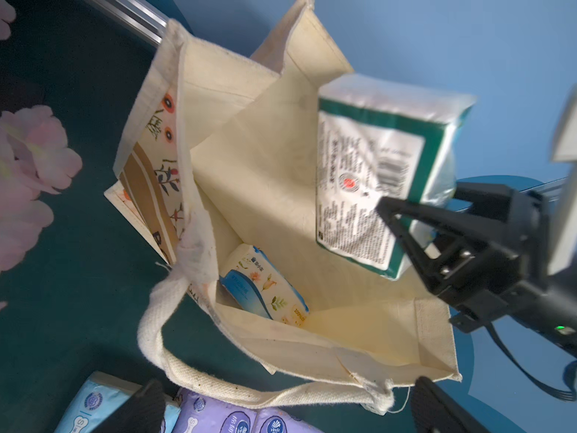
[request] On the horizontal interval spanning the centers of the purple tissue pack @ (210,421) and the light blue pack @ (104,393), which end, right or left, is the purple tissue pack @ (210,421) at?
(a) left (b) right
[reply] b
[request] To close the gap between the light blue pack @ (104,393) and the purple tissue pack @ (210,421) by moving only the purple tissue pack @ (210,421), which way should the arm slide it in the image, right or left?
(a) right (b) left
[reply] b
